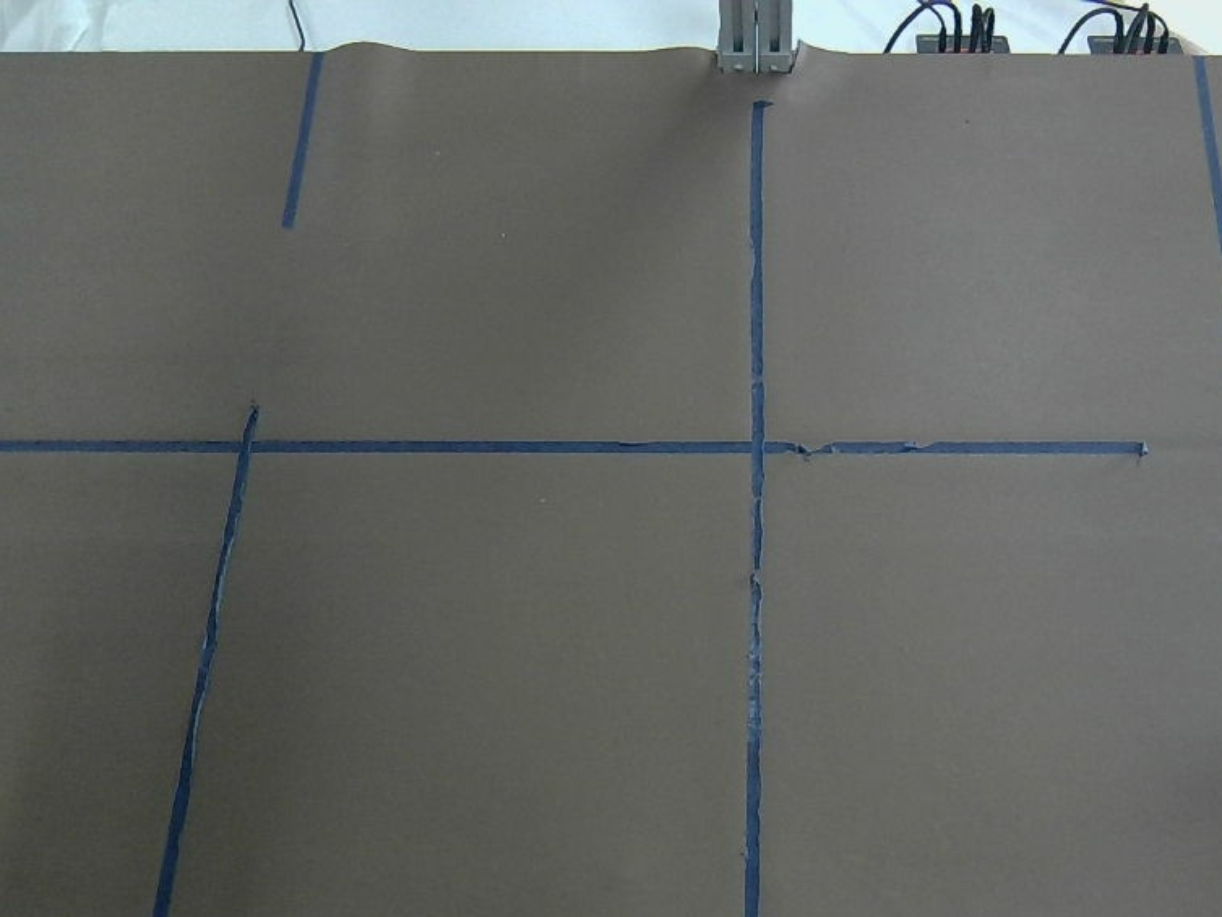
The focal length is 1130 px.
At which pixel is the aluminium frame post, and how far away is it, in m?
(753, 36), 0.988 m
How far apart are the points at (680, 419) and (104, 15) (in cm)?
83.2
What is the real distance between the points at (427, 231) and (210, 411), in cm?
23.3
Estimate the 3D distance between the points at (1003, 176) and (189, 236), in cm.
70.4
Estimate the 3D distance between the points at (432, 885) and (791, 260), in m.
0.572
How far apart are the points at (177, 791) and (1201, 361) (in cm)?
84.6
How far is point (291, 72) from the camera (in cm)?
102.7
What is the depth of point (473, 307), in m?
0.940
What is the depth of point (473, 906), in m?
0.771
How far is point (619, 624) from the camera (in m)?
0.849
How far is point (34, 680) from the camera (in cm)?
82.5
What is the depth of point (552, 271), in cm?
95.6
